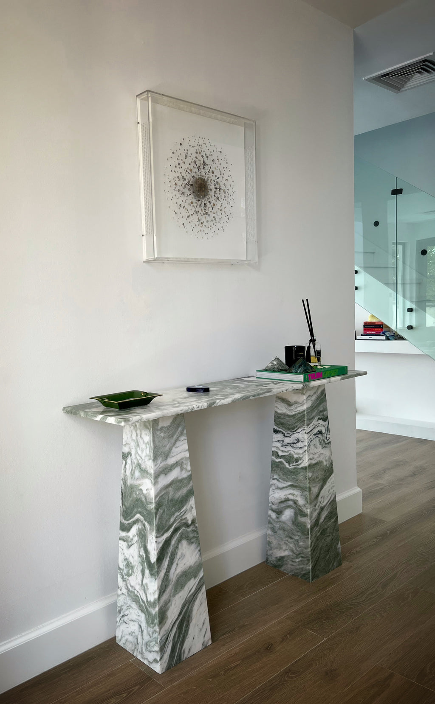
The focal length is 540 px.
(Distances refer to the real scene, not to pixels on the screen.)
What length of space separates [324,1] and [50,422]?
2415mm

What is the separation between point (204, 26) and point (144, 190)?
810 mm

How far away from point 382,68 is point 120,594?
3402 millimetres

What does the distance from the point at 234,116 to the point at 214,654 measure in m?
2.09

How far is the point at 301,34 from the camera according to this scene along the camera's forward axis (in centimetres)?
269

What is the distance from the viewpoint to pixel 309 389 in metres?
2.34

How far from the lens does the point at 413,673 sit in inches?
68.5

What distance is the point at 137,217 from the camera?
6.68 ft

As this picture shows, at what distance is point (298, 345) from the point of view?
101 inches

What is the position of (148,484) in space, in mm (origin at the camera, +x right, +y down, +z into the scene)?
(-227, 435, 1782)

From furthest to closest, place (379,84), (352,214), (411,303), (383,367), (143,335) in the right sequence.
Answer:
(383,367) → (411,303) → (379,84) → (352,214) → (143,335)

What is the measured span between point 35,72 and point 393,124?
393cm

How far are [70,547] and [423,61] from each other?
11.1 ft

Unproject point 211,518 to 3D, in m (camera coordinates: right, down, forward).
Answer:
(-0.03, 0.72, 2.35)

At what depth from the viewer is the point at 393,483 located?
11.7 feet

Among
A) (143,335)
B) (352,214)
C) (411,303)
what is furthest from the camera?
(411,303)

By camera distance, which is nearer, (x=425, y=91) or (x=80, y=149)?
(x=80, y=149)

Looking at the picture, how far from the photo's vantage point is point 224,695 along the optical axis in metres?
1.67

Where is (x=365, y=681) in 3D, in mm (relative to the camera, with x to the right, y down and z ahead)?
(468, 1040, 1712)

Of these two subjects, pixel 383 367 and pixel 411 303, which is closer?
pixel 411 303

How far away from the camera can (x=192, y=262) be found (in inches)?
87.2

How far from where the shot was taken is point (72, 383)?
1.88 metres

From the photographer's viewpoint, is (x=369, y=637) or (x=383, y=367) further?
(x=383, y=367)
